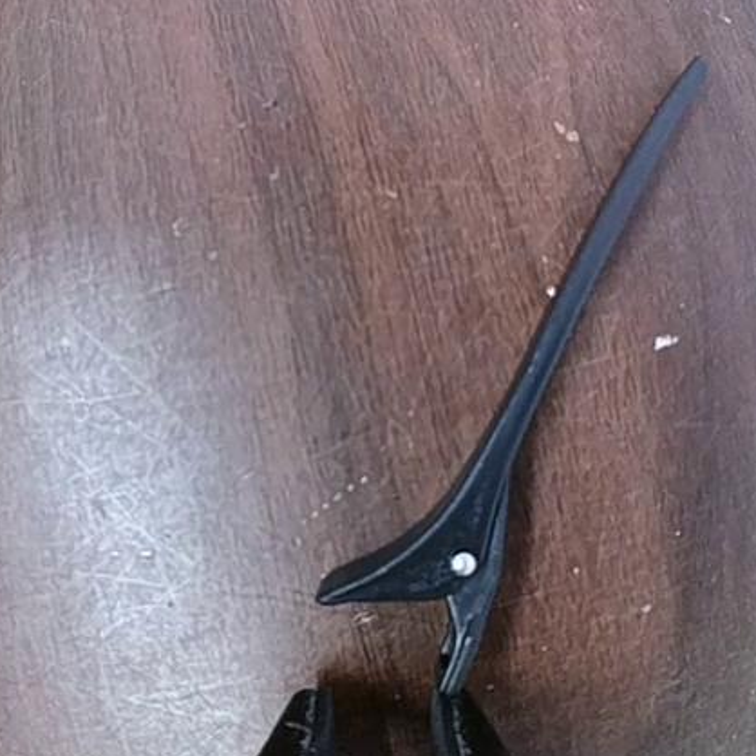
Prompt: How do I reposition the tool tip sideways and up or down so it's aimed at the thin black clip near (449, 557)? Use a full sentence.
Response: Along its own axes, the gripper should go toward the thin black clip near (449, 557) by 1.0 centimetres right and 2.6 centimetres up.

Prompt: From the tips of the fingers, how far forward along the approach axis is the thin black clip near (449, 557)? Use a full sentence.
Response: The remaining forward travel before the fingers are even with the thin black clip near (449, 557) is 1.1 centimetres.

